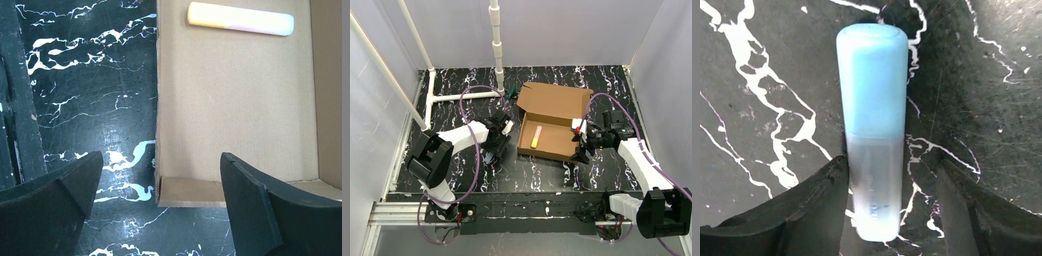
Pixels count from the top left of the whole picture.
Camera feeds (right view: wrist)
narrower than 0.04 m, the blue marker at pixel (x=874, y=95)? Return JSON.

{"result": true}

